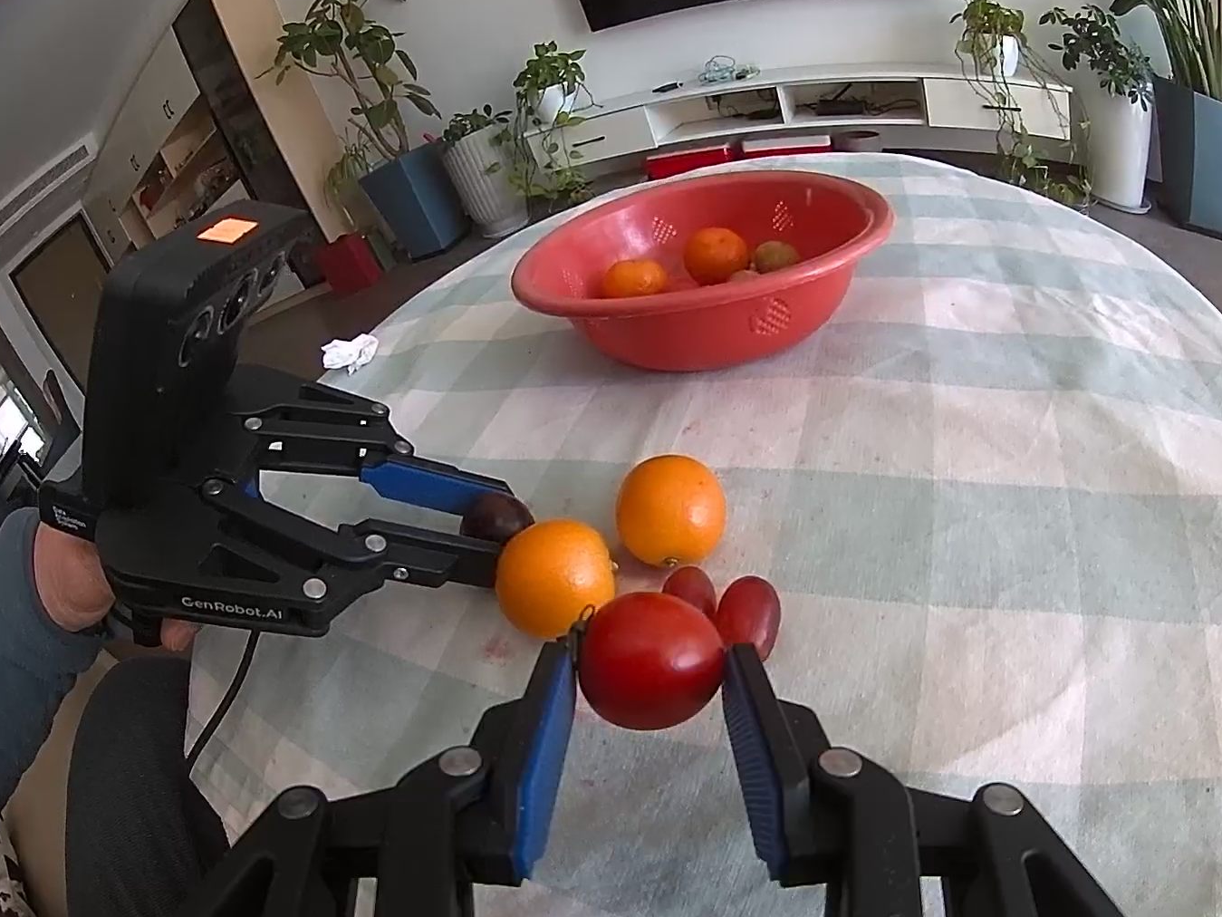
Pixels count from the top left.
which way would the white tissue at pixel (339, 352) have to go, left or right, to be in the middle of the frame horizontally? Right
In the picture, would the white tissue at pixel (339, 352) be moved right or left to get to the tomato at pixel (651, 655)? Right
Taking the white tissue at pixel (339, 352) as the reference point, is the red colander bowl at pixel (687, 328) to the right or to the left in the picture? Right
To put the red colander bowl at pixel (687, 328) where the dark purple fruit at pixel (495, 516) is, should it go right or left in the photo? Left
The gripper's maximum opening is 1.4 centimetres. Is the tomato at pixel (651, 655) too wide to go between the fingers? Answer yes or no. Yes
